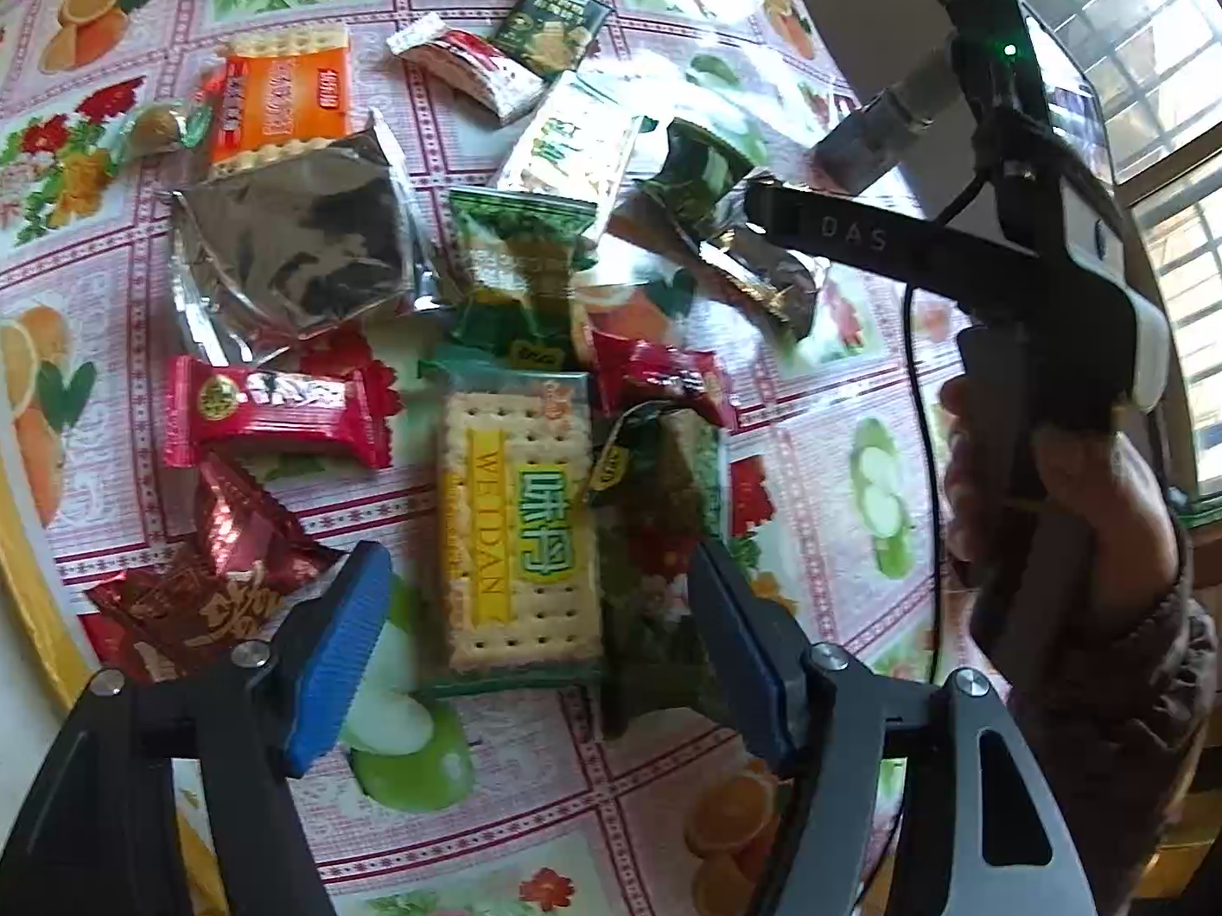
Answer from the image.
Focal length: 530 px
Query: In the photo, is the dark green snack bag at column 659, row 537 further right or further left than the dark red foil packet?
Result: Right.
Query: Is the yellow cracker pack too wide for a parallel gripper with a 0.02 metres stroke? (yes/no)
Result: Yes.
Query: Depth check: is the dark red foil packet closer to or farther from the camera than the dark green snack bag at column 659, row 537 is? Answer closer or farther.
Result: Closer.
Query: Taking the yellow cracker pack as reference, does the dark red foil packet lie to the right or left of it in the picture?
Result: Left.
